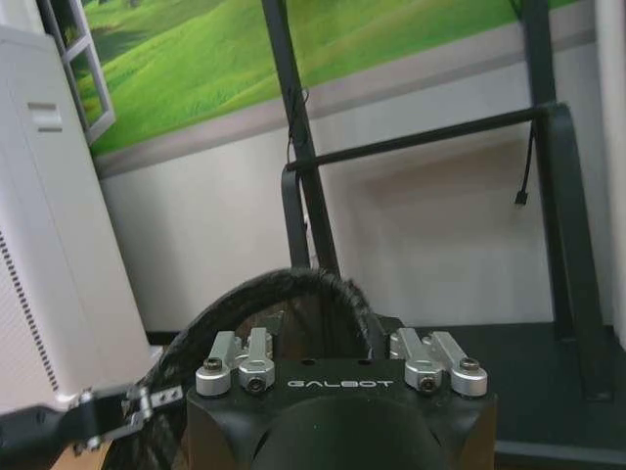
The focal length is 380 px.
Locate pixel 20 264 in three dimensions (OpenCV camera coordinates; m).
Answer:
(-0.685, 0.064, 0.903)

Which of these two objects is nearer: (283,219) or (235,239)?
(283,219)

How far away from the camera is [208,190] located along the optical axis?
1.26 m

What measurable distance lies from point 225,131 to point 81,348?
2.395ft

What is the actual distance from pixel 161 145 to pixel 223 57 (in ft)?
1.22

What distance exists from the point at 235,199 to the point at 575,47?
3.103 ft

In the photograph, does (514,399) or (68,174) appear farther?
(68,174)

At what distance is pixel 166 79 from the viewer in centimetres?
121.8

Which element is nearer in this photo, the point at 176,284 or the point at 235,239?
the point at 235,239

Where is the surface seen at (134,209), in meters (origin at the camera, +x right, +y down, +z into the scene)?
(-0.646, -0.108, 1.420)

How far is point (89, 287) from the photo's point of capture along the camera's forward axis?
1047 mm

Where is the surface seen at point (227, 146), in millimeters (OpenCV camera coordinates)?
(-252, -285, 1193)

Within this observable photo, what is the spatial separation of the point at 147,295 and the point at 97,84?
79.3 cm

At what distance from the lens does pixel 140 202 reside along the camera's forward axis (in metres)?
1.40

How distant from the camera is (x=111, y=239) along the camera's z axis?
3.709 ft

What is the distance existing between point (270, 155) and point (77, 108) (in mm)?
812

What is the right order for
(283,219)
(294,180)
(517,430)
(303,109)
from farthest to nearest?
1. (283,219)
2. (303,109)
3. (294,180)
4. (517,430)

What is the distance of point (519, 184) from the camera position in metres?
0.90

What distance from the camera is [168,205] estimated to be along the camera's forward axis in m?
1.35

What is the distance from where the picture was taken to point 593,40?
779 millimetres

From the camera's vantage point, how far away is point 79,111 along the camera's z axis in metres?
1.40

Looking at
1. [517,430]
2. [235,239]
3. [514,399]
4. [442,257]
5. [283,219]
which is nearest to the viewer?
[517,430]

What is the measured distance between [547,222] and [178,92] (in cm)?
109.3
